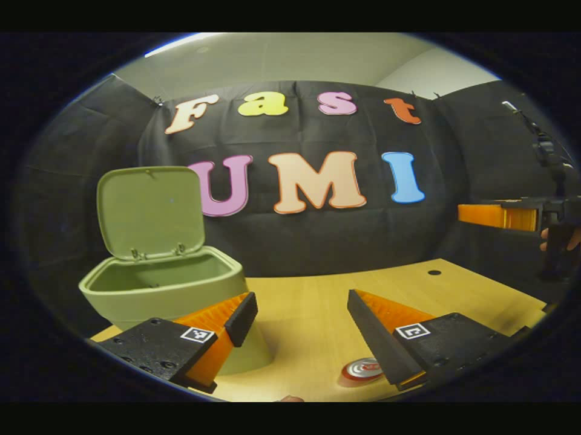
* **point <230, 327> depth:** 3.6 inches
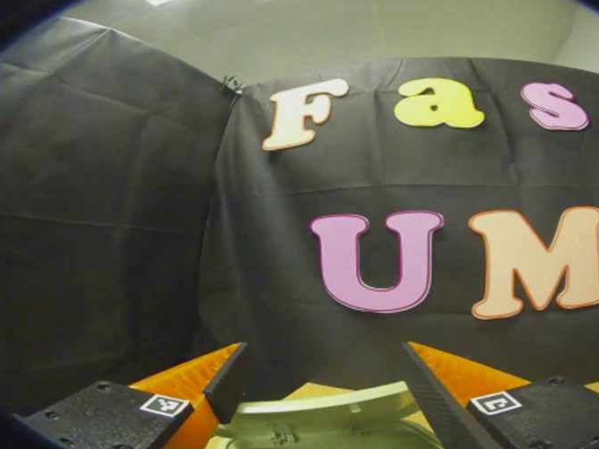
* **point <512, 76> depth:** 22.1 inches
